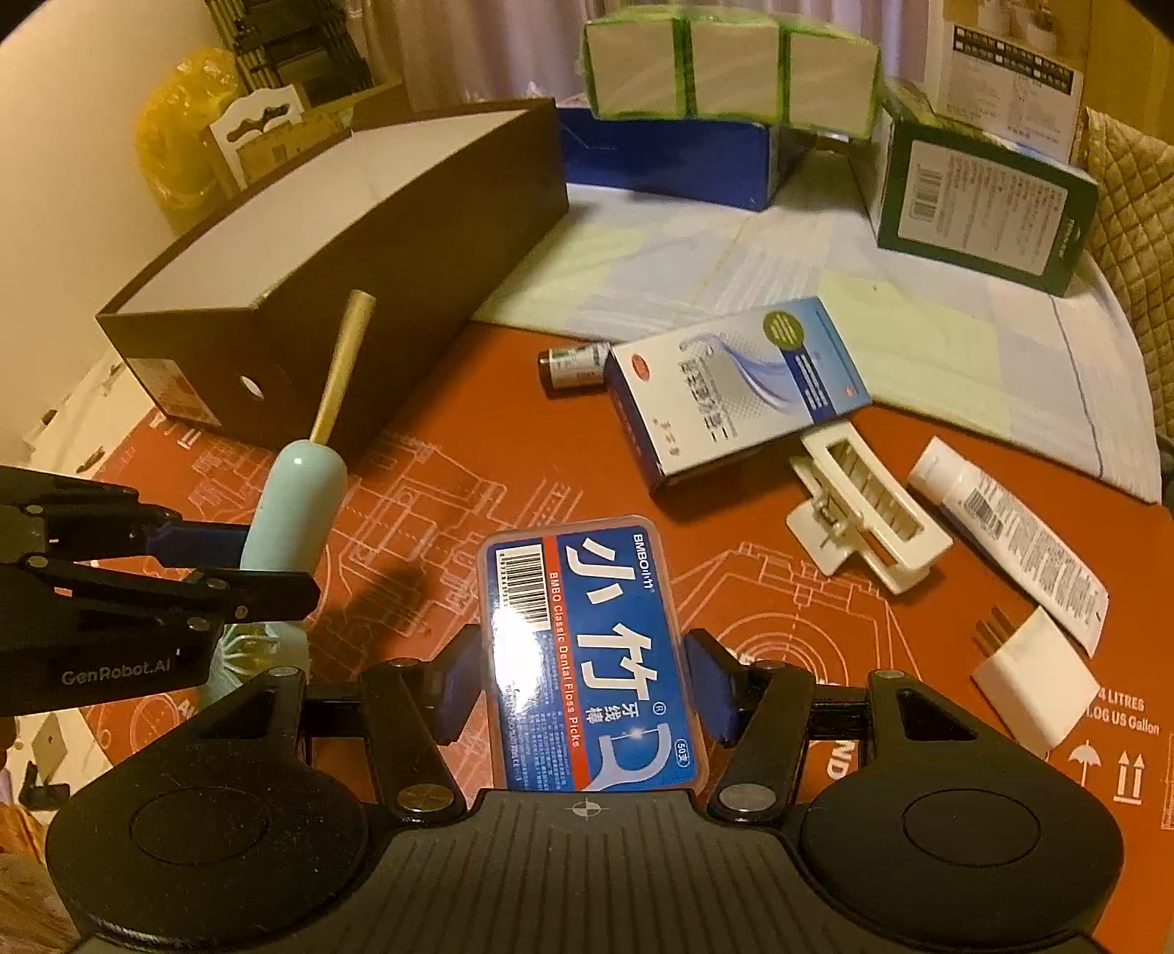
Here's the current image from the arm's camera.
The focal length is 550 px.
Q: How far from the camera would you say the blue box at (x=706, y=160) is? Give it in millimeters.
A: Approximately 416 mm.
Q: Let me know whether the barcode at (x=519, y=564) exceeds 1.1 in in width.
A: No.
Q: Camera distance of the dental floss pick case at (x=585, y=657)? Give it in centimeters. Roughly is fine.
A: Approximately 13 cm.
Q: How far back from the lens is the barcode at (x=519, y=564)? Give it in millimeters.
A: Approximately 139 mm.
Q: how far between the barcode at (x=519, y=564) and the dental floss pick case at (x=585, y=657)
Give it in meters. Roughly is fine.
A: Approximately 0.03 m.
